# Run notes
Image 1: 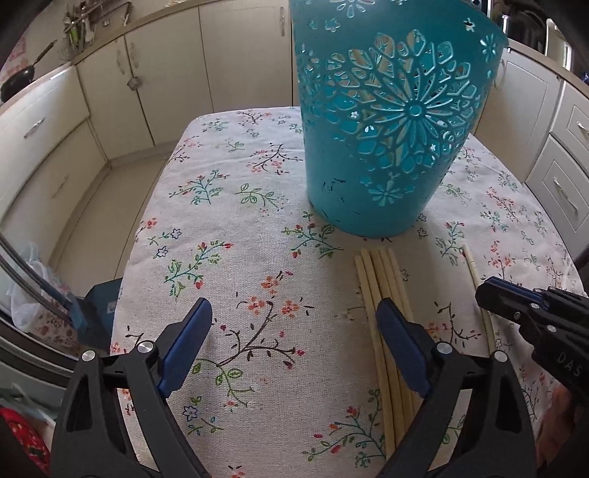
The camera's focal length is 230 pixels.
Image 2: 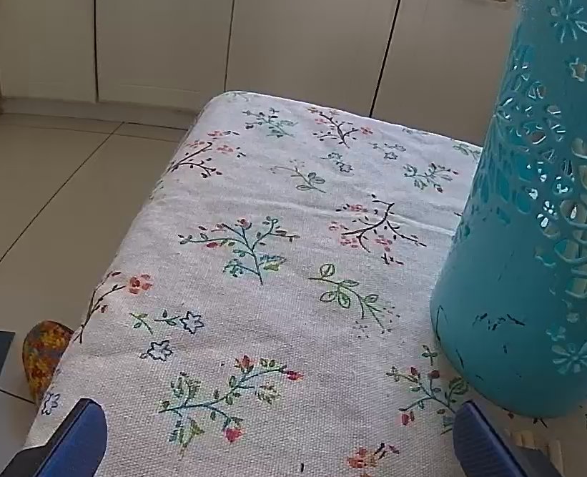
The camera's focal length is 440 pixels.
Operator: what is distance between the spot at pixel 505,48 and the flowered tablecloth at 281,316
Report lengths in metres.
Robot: Around 1.004 m.
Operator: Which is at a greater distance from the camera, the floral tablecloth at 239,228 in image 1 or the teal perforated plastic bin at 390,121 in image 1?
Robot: That would be the floral tablecloth.
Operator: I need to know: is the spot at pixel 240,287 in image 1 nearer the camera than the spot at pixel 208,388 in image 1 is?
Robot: No.
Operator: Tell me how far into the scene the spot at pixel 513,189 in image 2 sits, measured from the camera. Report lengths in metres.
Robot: 0.134 m from the camera.
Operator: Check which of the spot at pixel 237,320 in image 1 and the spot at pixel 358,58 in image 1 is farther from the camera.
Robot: Looks like the spot at pixel 237,320 in image 1.
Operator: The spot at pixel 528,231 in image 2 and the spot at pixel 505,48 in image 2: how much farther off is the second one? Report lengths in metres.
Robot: 0.762 m more distance.
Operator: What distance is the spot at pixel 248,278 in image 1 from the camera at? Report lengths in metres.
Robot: 0.139 m or so.
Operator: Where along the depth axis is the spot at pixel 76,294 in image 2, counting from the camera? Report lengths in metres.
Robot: I'd estimate 0.708 m.
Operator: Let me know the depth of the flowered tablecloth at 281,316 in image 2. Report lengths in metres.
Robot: I'd estimate 0.182 m.
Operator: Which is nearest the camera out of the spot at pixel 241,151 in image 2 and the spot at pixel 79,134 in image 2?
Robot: Closer: the spot at pixel 241,151 in image 2
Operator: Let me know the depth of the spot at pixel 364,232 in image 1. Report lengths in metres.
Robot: Estimated at 0.155 m.
